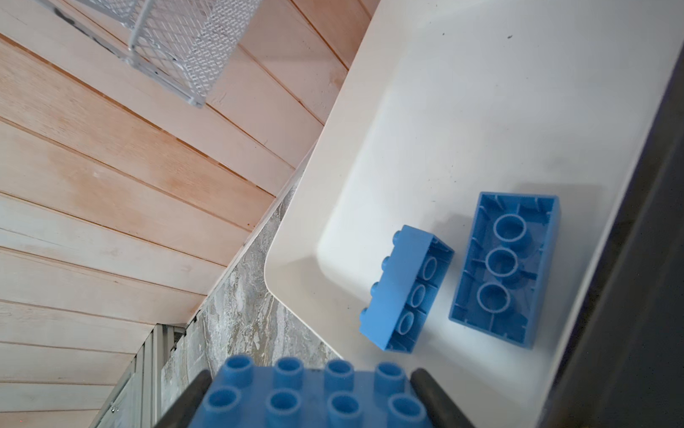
camera range to the spot at (288, 52): 12.8 inches.
line length the white tray @ (474, 105) to the spot at (502, 22): 2.4 inches.
the white tray @ (474, 105) depth estimate: 8.1 inches.
camera-to-spot at (506, 182) distance: 6.8 inches.
